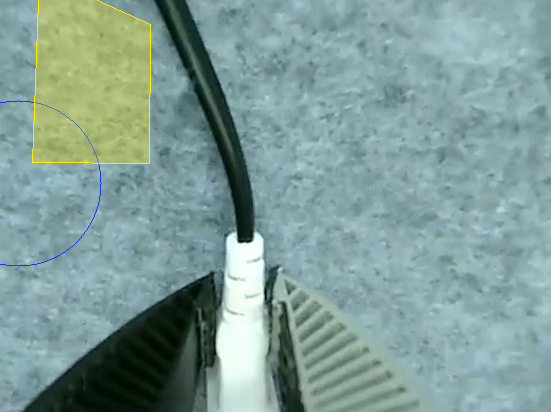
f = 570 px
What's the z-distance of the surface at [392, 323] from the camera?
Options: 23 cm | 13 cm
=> 13 cm
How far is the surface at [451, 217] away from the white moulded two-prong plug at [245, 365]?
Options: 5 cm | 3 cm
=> 5 cm
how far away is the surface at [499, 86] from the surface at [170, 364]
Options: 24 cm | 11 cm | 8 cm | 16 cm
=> 8 cm
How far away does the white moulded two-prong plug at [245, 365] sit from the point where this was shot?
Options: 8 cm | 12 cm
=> 12 cm
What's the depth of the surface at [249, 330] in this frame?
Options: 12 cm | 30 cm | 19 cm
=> 12 cm
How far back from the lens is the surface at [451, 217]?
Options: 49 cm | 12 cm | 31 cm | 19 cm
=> 12 cm
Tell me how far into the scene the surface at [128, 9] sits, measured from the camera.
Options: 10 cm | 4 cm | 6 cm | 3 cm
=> 10 cm
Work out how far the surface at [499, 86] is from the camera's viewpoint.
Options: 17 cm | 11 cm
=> 11 cm
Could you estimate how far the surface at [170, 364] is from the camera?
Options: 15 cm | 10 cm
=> 10 cm
